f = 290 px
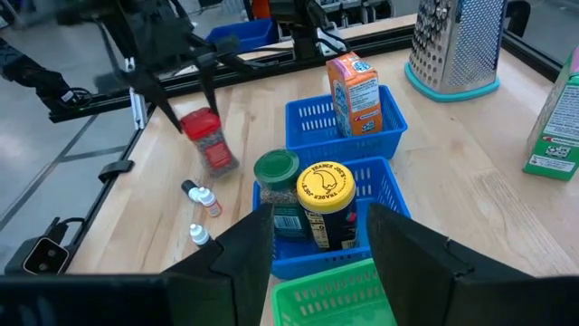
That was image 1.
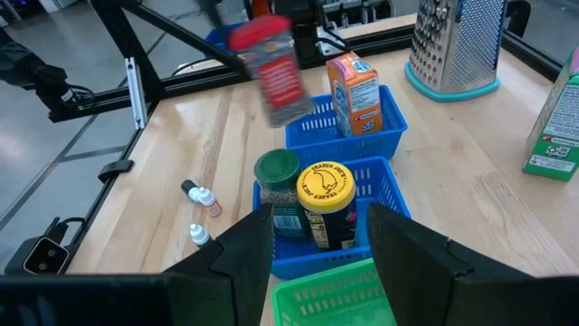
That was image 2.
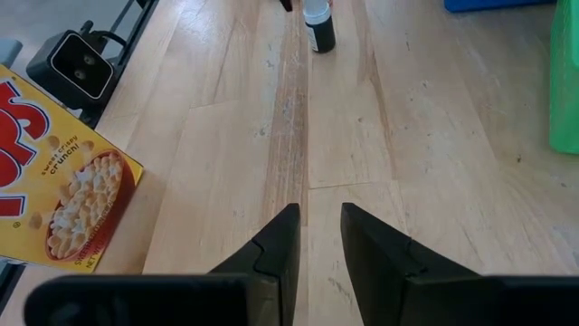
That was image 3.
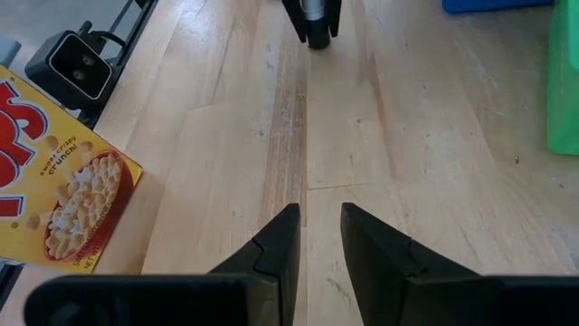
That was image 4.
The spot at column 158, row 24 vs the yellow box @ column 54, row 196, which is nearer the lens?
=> yellow box @ column 54, row 196
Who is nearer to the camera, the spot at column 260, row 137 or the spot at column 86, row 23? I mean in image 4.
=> spot at column 260, row 137
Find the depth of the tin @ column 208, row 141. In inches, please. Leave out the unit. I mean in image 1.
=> 15.5
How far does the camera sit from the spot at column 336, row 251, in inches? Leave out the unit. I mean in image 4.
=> 5.4
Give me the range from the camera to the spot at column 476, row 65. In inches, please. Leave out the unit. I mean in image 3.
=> 6.8
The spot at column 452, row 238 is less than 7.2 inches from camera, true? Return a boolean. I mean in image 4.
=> True
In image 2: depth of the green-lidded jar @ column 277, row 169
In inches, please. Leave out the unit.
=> 10.7
